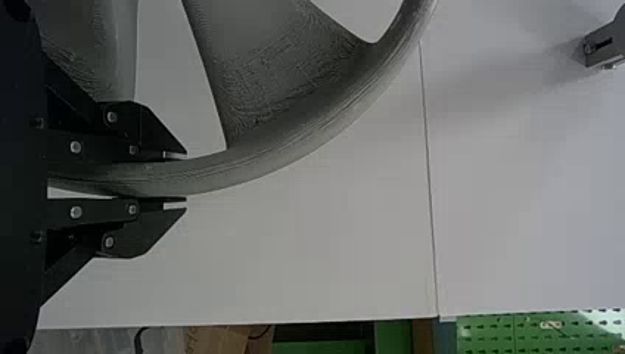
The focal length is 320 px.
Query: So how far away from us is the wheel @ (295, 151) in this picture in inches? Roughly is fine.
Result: about 5 in
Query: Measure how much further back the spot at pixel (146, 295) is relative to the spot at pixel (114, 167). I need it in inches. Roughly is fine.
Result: about 12 in
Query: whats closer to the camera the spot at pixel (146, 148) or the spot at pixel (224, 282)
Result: the spot at pixel (146, 148)
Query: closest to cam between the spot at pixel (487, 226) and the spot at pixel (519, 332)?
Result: the spot at pixel (487, 226)
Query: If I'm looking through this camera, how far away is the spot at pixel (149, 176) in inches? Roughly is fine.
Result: about 5 in
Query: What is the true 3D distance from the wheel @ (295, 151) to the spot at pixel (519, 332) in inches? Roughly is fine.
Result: about 58 in
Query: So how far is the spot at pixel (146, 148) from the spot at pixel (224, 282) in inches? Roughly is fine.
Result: about 12 in
